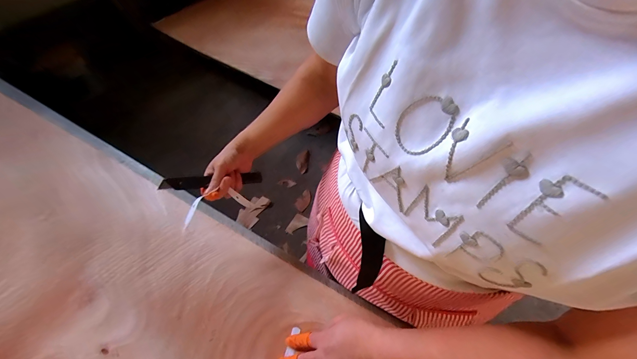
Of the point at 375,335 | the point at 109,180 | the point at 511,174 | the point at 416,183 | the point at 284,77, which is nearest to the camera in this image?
the point at 511,174

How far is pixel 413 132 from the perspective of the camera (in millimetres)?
198

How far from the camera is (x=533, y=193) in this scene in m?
0.155

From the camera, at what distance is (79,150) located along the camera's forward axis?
0.695 metres

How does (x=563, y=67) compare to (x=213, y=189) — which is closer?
(x=563, y=67)

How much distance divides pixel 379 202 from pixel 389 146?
0.089 meters

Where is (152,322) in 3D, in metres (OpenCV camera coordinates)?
(-0.278, 0.238, 0.453)

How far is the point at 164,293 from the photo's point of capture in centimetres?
48.3

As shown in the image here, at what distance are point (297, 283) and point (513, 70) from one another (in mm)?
460

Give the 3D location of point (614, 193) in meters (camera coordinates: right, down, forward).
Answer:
(0.145, 0.007, 0.132)

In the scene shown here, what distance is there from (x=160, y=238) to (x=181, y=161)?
144.8cm

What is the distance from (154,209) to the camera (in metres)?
0.603

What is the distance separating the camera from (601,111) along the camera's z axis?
0.425 feet

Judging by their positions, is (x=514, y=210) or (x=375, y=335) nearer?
(x=514, y=210)

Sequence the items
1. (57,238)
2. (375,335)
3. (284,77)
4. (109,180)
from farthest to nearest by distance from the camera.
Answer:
1. (284,77)
2. (109,180)
3. (57,238)
4. (375,335)

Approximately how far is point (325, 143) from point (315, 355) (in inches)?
49.46

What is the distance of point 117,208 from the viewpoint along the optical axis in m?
0.594

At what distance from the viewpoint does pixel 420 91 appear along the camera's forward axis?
0.617 feet

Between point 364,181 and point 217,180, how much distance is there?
0.906ft

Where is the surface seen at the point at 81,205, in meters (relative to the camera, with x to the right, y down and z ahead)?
(-0.518, 0.057, 0.591)

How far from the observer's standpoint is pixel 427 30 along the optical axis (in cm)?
17.7

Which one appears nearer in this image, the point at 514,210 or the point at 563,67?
the point at 563,67

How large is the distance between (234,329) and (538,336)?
1.349 feet
